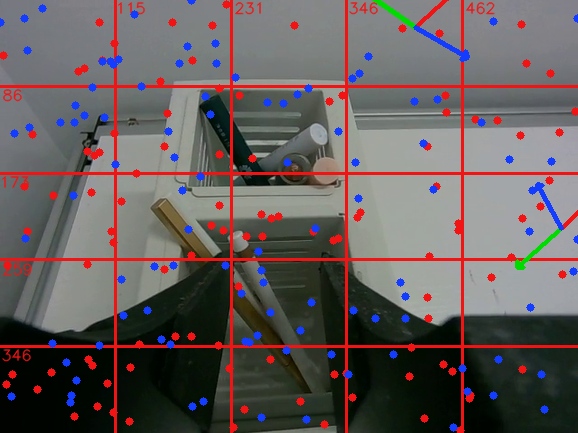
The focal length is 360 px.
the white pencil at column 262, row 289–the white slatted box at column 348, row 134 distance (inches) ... 3.8
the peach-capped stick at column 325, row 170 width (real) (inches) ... 0.5
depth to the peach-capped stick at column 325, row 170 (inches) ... 6.7
